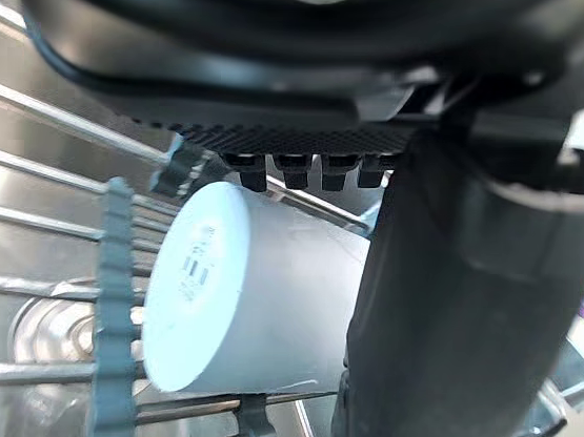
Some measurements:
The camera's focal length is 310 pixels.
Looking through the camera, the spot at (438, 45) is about 4.0 cm away.
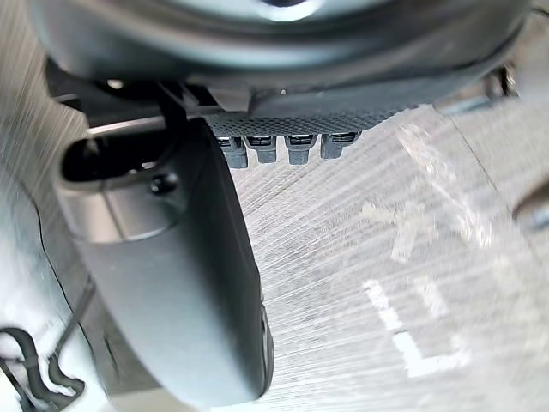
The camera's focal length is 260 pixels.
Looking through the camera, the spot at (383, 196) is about 58.7 cm away.
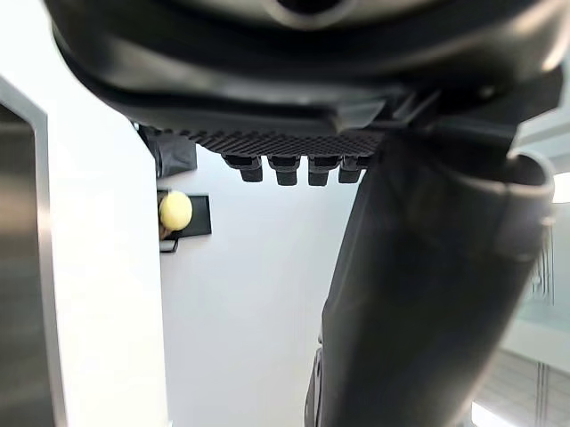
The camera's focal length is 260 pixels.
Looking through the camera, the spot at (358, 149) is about 7.1 cm away.
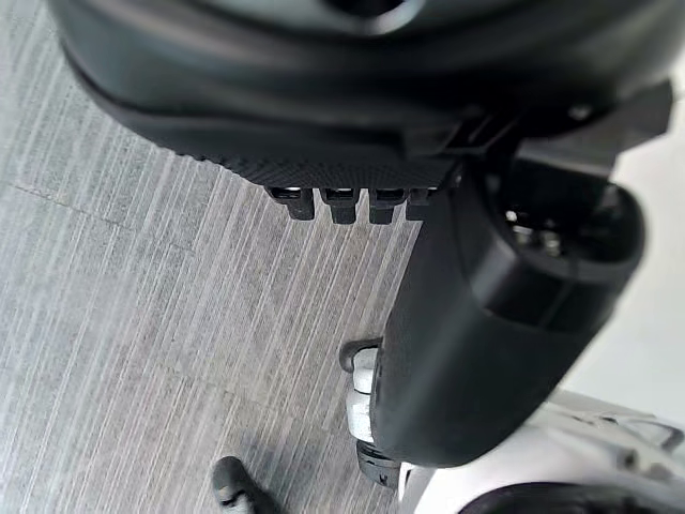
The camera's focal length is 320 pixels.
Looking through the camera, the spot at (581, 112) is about 4.9 cm away.
